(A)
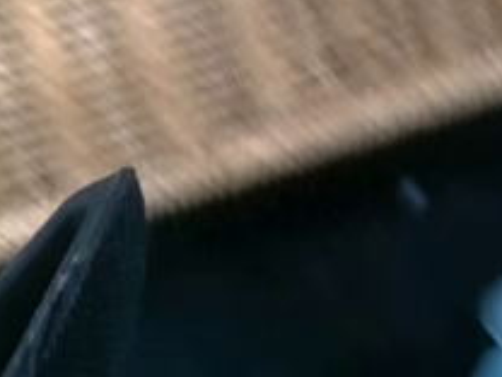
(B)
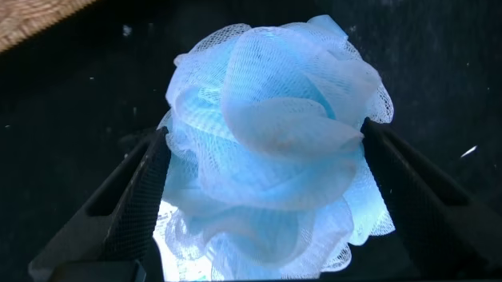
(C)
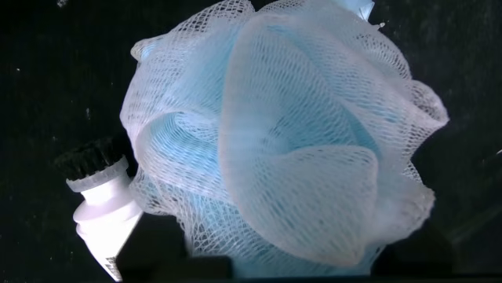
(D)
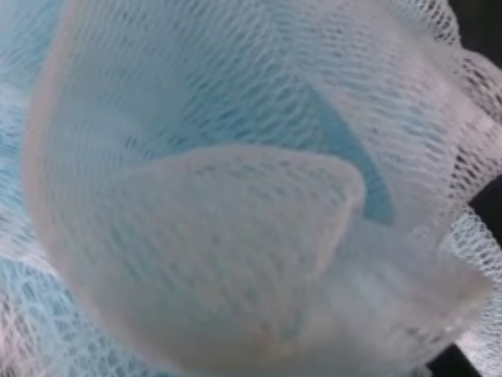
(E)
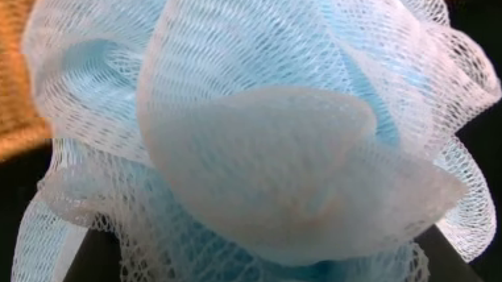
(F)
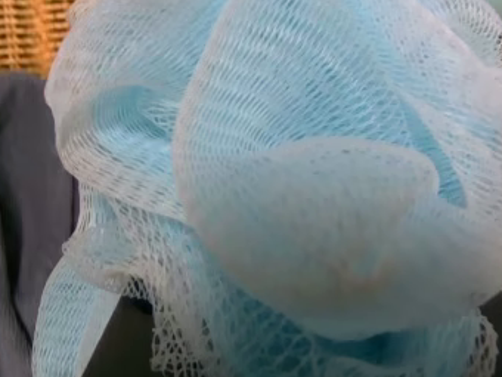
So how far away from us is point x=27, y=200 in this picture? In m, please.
0.205 m

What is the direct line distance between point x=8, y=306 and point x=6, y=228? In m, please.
0.035 m

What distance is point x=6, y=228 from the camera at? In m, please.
0.198 m

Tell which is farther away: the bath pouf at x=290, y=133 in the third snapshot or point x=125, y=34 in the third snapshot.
point x=125, y=34 in the third snapshot

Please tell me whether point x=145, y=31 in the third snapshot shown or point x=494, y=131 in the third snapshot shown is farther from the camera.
point x=494, y=131 in the third snapshot shown

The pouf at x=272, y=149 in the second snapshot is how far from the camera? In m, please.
0.100 m

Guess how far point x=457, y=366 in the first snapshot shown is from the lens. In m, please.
0.243 m

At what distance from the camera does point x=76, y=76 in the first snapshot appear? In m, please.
0.236 m

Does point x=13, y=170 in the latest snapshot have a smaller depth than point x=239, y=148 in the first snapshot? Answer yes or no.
no

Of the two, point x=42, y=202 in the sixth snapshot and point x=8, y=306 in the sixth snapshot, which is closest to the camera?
point x=8, y=306 in the sixth snapshot

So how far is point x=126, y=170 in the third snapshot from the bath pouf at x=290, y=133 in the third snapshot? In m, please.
0.082 m

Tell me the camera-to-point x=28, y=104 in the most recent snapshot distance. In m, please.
0.215 m

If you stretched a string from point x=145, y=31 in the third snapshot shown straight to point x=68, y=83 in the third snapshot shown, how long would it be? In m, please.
0.045 m

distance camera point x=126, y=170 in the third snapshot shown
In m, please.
0.118 m

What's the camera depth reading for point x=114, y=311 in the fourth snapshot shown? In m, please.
0.065 m

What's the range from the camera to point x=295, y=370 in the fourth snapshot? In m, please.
0.071 m

